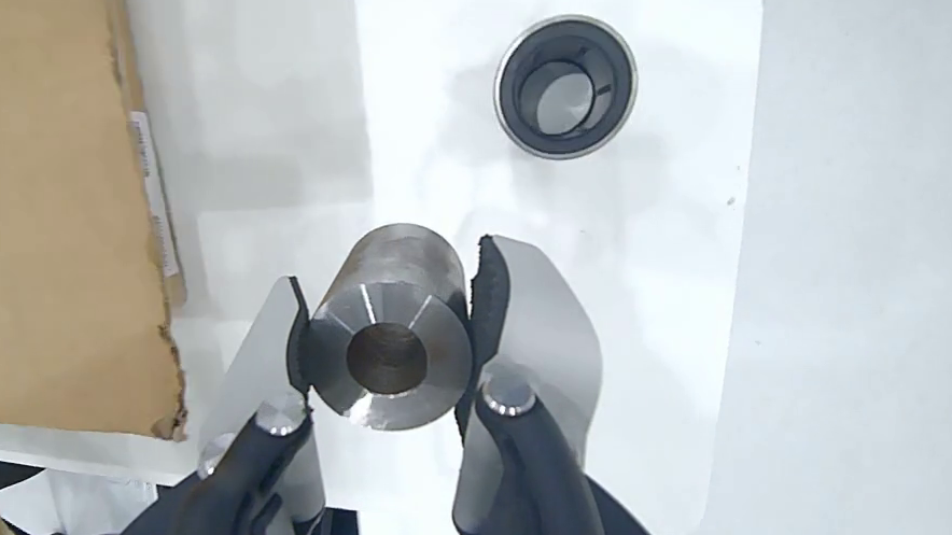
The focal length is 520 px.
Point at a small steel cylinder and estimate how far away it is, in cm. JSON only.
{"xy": [387, 333], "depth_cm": 10.8}
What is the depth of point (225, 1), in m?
0.281
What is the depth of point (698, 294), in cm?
25.9
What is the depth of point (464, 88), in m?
0.262
